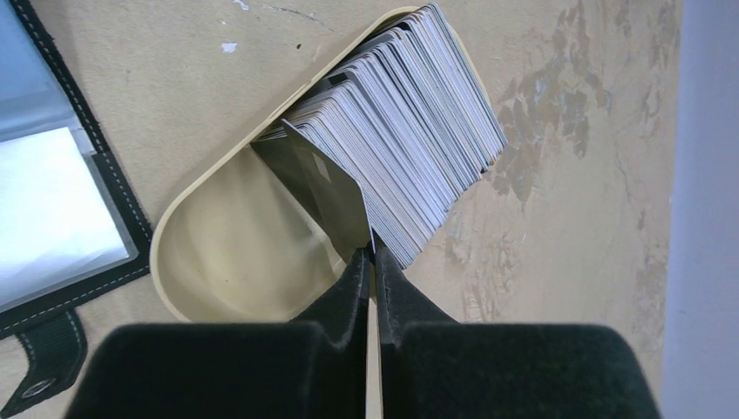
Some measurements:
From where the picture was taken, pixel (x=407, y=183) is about 18 cm away.
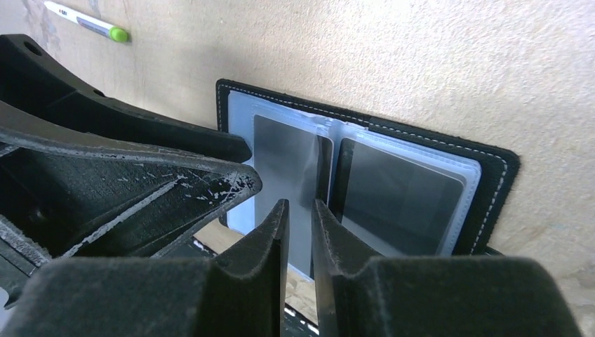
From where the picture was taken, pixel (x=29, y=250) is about 10 cm away.
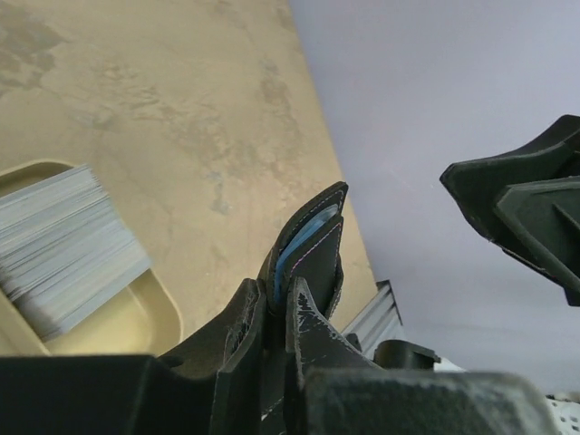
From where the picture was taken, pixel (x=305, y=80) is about 74 cm away.
